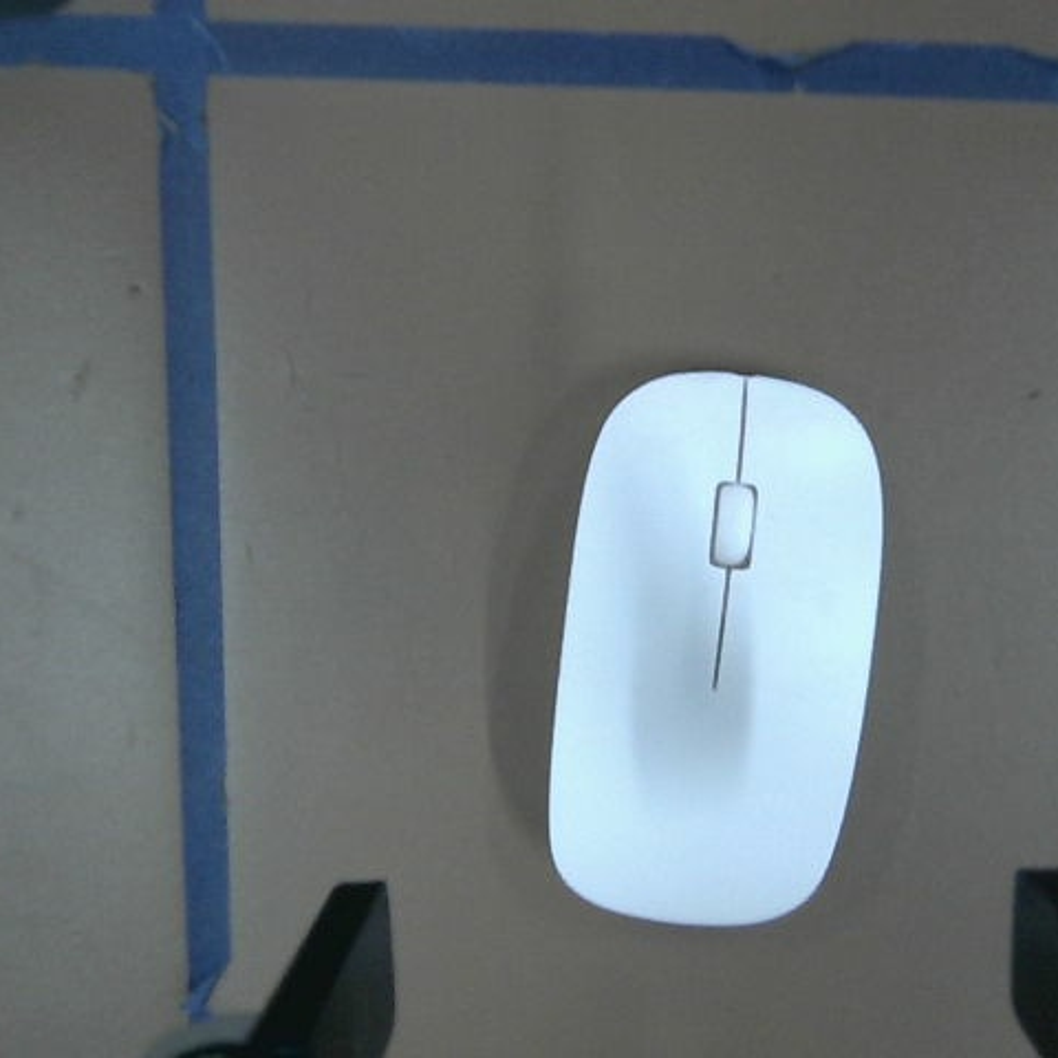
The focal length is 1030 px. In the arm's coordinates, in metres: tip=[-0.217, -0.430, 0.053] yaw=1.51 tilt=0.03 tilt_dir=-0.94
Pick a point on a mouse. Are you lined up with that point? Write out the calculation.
Mouse: at (730, 523)
Where the gripper would land: (685, 800)
Offset right in the picture ≈ 0.009 m
Offset up in the picture ≈ 0.055 m
Picture right, in the arm's axes = (cos(yaw), sin(yaw)) = (cos(1.51), sin(1.51)) = (0.061, 0.998)
Picture up, in the arm's axes = (-sin(yaw), cos(yaw)) = (-0.998, 0.061)
Move = offset right × picture right + offset up × picture up = 0.009 × (0.061, 0.998) + 0.055 × (-0.998, 0.061) = (-0.054, 0.012) m
Target = tip + move = (-0.217, -0.430) + (-0.054, 0.012) = (-0.271, -0.418) m
Length of the move = √((-0.054)² + 0.012²) = 0.055 m
Lined up (within 0.02 m)? 0.055 ≥ 0.02, so no
